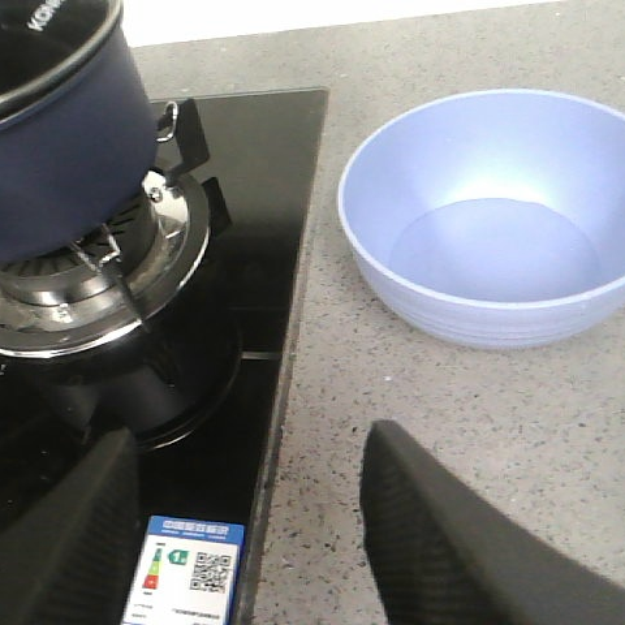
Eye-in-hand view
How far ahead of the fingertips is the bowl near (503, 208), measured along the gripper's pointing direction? 26.2 cm
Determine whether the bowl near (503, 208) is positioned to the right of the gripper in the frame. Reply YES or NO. YES
